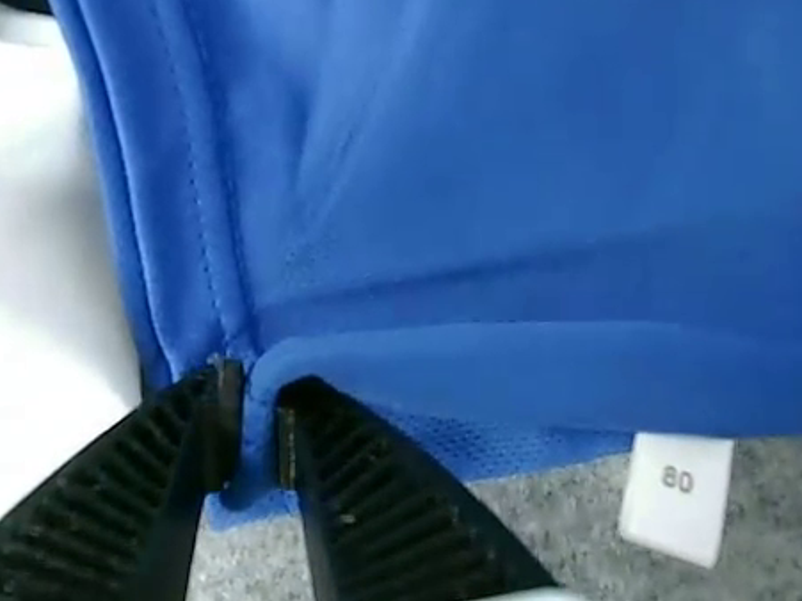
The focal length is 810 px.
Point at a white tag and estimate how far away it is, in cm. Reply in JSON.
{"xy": [678, 500], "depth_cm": 14.4}
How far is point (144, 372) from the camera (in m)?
0.142
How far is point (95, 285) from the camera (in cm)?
14.1
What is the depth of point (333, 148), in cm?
13.5
